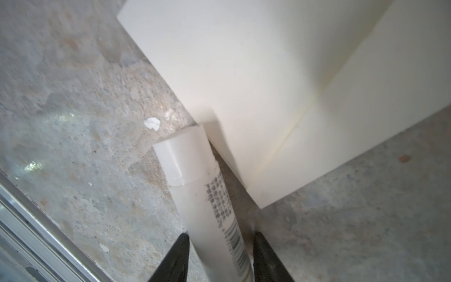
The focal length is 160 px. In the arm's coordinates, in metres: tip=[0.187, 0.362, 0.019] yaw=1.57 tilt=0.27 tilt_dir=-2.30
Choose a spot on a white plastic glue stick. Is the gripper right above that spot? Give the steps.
White plastic glue stick: pixel (209, 225)
Where the gripper would land: (215, 242)
Offset right in the image ≈ 0.001 m
Offset up in the image ≈ 0.027 m
Image right, in the arm's axes = (cos(yaw), sin(yaw)) = (cos(1.57), sin(1.57)) = (0.001, 1.000)
Image up, in the arm's axes = (-sin(yaw), cos(yaw)) = (-1.000, 0.001)
Move = offset right · image right + offset up · image up = 0.001 · (0.001, 1.000) + 0.027 · (-1.000, 0.001) = (-0.027, 0.001) m
New position = tip + move = (0.187, 0.362) + (-0.027, 0.001) = (0.160, 0.363) m
Length of the move = √((-0.027)² + 0.001²) = 0.027 m
Lined up (within 0.02 m)? 0.027 ≥ 0.02, so no
